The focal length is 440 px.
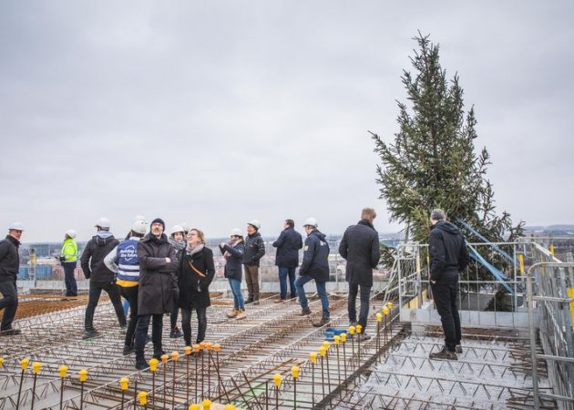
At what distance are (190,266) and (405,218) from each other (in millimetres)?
5447

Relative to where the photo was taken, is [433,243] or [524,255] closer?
[433,243]

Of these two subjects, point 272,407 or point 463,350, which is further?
point 463,350

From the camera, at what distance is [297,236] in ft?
34.4

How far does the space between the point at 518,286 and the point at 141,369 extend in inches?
275

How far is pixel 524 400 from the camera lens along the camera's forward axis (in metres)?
4.25

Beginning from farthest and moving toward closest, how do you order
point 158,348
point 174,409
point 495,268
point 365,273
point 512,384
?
point 495,268, point 365,273, point 158,348, point 512,384, point 174,409

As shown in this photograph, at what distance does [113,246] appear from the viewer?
7.58 m

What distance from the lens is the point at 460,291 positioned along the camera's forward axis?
9.01 meters

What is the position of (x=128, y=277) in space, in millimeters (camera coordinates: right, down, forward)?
(-2283, 1040, 6293)

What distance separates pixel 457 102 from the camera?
9.84m

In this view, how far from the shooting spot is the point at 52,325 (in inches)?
339

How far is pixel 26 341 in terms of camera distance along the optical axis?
7.27m

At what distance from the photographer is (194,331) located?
7.57 metres

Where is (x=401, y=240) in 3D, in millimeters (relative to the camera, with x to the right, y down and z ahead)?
(2676, 821, 10258)

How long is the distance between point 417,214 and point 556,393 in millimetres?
4803

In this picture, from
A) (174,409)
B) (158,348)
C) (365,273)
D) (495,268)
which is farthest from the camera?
(495,268)

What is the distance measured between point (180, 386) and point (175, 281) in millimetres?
1747

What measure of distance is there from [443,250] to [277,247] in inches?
202

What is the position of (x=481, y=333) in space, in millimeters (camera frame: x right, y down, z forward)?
(3148, 2087, 7094)

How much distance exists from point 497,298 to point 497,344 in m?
3.27

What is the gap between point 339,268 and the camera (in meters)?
12.8

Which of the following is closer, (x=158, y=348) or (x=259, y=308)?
(x=158, y=348)
